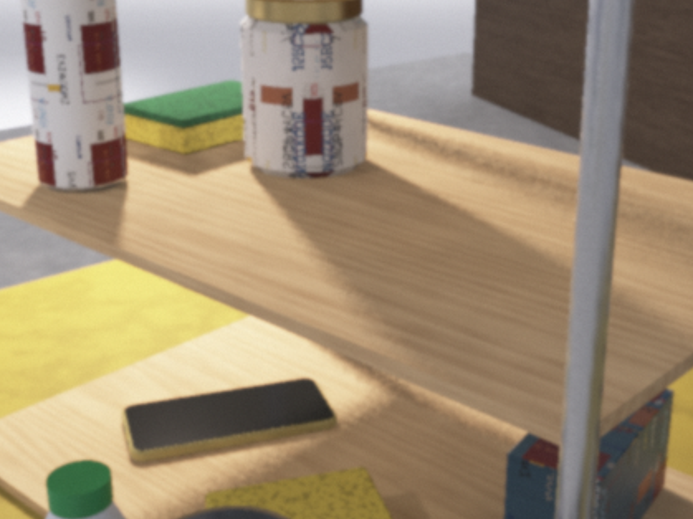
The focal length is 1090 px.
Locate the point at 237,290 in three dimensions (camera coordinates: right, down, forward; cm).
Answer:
(-5.1, 1.4, 51.1)

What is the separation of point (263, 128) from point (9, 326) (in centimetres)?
42.0

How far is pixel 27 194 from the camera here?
0.65m

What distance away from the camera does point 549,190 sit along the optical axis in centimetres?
64.8

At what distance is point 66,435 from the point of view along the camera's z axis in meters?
0.79

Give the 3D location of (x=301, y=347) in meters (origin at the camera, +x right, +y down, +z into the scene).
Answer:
(-0.037, 0.073, 0.911)

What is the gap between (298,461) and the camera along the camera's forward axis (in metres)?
0.75

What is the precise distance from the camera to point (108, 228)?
589 mm

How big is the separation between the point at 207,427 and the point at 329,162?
0.746ft

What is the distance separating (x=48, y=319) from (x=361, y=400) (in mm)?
323

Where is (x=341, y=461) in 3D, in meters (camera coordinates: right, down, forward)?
(-0.003, 0.138, 0.748)

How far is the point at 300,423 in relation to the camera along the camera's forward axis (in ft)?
2.56

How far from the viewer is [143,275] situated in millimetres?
1081

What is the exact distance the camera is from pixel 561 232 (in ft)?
1.91

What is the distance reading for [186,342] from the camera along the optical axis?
922mm
